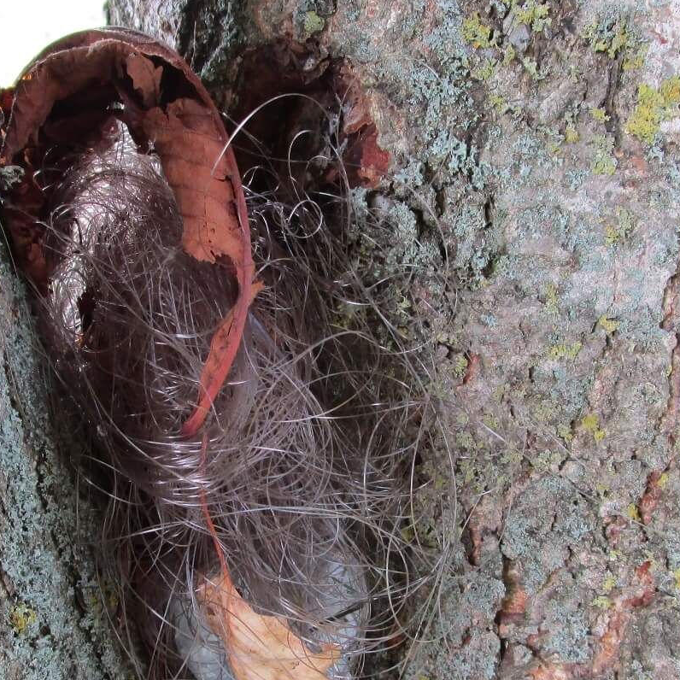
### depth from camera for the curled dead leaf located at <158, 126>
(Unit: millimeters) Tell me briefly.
Looking through the camera, the curled dead leaf located at <158, 126> is about 277 mm away.

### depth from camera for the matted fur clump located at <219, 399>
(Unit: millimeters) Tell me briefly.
Looking through the camera, the matted fur clump located at <219, 399> is about 297 mm away.

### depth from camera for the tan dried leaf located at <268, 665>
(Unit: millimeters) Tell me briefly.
Looking through the camera, the tan dried leaf located at <268, 665> is about 304 mm away.

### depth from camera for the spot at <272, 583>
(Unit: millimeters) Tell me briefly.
Looking through the camera, the spot at <272, 583> is about 310 mm away.

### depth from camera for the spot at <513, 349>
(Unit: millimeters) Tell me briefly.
Looking through the camera, the spot at <513, 349> is about 275 mm away.

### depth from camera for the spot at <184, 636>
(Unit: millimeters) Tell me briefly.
Looking through the camera, the spot at <184, 636> is about 309 mm away.

